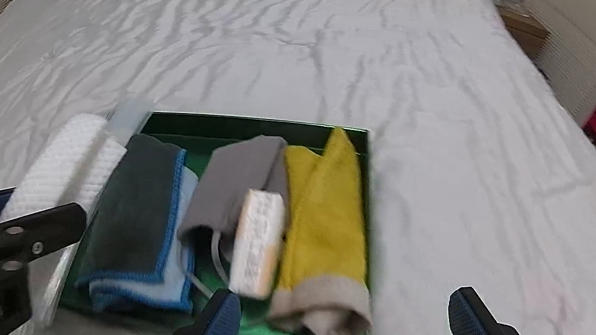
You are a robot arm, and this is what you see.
Operator: Say which is more distant from the camera: the small white block or the bed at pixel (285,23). Reply in plain English.
Robot: The bed is the farther one.
Operator: How far away does the grey cloth sit from the point where this was shot? Reply in plain English.
Robot: 20.8 cm, roughly.
Operator: Does the small white block have a width larger than 1.3 cm? Yes or no?
Robot: Yes.
Operator: Checking: how far is the yellow glove from my camera right now? Reply in plain English.
Robot: 20.2 cm, roughly.
